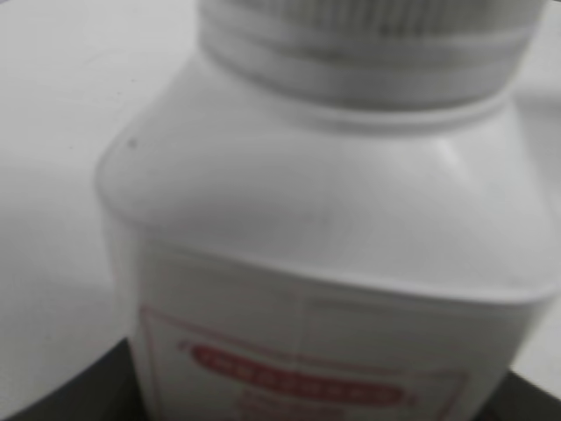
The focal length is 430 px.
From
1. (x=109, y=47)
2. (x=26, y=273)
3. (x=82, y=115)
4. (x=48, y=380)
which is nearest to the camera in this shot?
(x=48, y=380)

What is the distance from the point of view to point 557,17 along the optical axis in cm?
40.8

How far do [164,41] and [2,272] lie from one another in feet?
0.718

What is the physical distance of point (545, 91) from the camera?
289 mm

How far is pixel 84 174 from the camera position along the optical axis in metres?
0.196

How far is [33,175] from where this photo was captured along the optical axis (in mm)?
192

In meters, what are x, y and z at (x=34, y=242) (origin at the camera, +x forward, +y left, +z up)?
(0.161, 0.091, -0.017)

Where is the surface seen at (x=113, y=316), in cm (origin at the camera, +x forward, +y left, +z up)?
(13.9, 5.4, -3.9)

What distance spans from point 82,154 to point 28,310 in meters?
0.089

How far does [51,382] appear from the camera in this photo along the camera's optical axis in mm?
123

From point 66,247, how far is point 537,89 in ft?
0.981

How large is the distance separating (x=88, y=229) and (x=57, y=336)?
1.87 inches

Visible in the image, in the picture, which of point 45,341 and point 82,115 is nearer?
point 45,341

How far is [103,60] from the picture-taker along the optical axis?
0.946 feet

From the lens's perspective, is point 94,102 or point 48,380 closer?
point 48,380

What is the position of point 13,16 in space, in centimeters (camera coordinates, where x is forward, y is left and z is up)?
(33.7, 20.7, 14.0)

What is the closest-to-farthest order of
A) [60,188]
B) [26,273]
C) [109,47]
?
1. [26,273]
2. [60,188]
3. [109,47]

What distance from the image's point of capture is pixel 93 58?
0.288 meters

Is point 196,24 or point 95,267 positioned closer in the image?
point 95,267

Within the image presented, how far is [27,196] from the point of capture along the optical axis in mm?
181

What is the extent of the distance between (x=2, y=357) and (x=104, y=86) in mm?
177

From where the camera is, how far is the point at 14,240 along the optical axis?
0.161m

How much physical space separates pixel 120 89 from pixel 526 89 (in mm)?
262
